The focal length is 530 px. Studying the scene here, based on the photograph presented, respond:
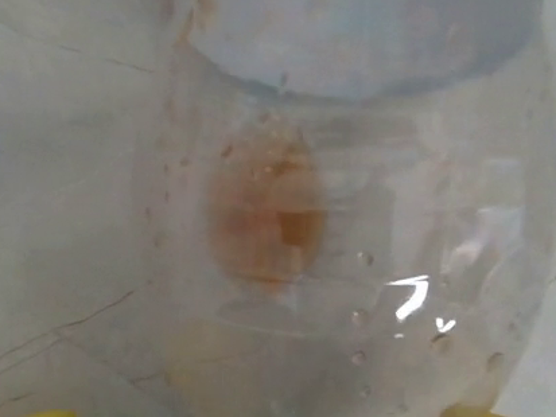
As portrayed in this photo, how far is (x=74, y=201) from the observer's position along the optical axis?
0.335ft

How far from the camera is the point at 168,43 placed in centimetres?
11.2

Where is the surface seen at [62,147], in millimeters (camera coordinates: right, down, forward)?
(-42, -12, 103)

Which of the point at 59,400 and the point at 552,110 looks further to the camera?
the point at 552,110

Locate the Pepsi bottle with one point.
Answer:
(350, 250)

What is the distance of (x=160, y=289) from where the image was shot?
0.10 meters

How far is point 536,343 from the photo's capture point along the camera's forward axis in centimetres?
13.1

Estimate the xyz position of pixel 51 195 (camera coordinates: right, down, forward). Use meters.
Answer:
(-0.044, -0.002, 0.101)

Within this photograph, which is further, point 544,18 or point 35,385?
point 544,18

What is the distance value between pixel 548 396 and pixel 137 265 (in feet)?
0.34

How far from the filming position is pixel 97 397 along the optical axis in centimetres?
9.9

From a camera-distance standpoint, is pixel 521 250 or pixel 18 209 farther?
pixel 521 250

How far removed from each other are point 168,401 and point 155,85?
0.212 feet

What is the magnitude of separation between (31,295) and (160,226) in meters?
0.03

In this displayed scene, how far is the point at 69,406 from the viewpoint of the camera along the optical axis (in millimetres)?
97

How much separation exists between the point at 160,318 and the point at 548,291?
3.76 inches

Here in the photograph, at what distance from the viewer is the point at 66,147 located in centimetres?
10.3

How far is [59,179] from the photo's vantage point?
0.10 m
